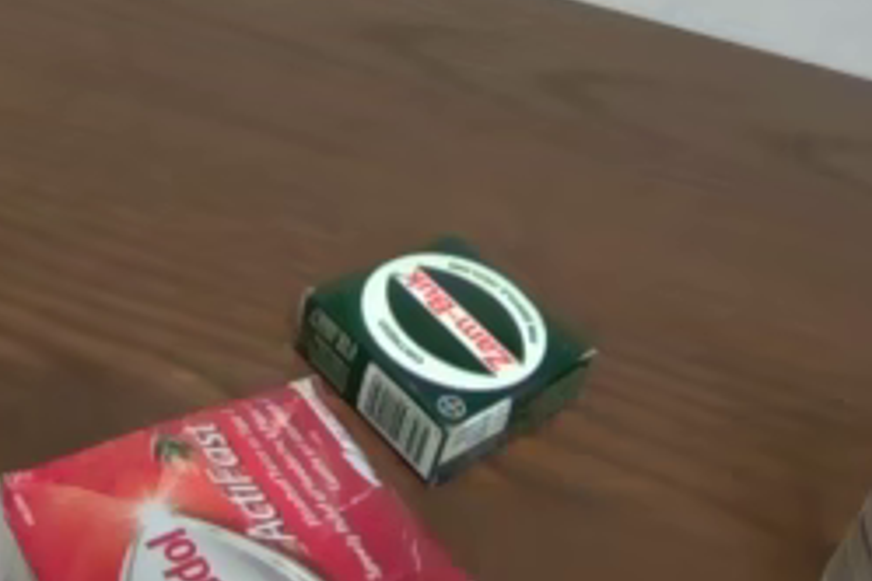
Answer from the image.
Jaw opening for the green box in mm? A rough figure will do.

It's about 63 mm across.

